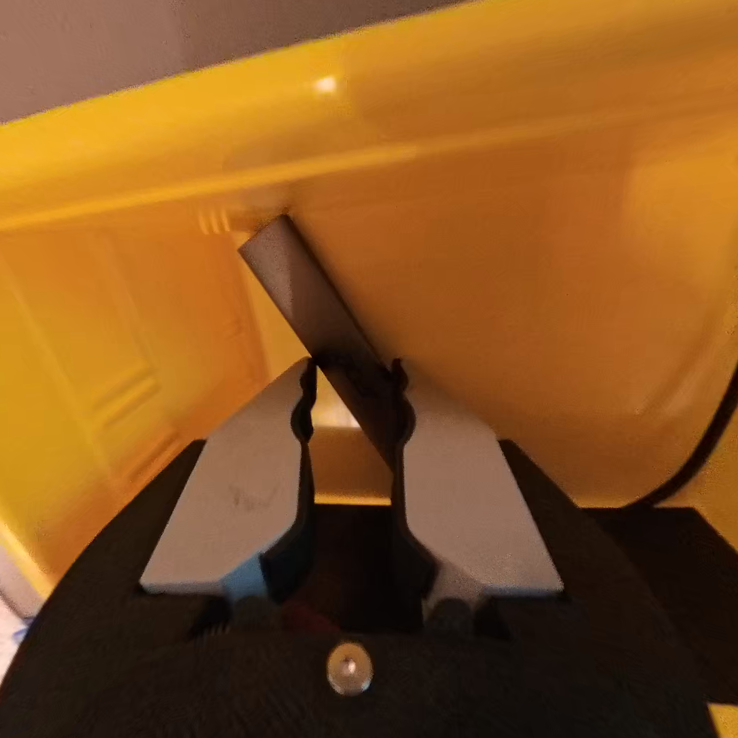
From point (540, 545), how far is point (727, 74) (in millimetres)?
72

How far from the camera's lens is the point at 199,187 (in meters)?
0.07

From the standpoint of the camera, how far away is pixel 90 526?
0.307ft

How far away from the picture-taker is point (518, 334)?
5.88 inches

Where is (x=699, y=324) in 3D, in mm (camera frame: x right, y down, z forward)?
(115, -13, 142)

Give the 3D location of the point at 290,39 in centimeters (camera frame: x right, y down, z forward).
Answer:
(-2.5, -9.9, 12.7)

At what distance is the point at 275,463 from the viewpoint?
8.4cm

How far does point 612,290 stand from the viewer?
139mm

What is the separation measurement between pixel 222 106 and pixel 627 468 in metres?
0.19

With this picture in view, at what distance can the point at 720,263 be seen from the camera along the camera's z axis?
13.3cm

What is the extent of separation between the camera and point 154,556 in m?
0.06

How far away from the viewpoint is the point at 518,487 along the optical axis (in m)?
0.08

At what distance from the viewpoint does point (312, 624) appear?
0.12 metres

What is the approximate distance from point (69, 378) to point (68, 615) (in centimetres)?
5.7

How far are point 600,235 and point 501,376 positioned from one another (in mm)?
57

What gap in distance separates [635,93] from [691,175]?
9.3 centimetres

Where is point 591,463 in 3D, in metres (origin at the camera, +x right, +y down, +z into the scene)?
(0.095, 0.043, 0.168)

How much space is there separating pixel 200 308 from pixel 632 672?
142 millimetres
